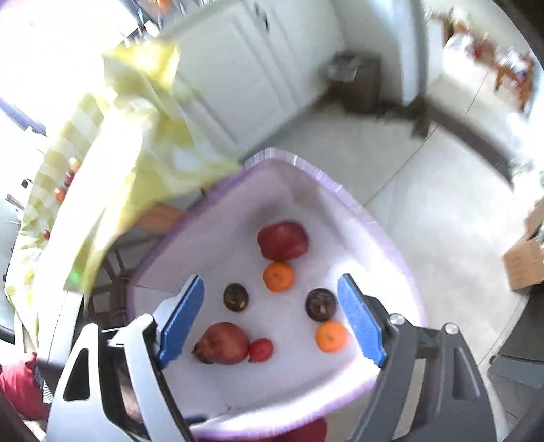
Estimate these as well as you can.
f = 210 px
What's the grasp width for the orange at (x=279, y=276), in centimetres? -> 4.5 cm
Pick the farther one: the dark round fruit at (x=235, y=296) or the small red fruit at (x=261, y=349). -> The dark round fruit
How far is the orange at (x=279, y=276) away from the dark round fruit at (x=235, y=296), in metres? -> 0.077 m
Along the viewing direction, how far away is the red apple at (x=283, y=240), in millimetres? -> 271 mm
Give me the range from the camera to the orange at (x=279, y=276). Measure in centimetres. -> 28.2 cm
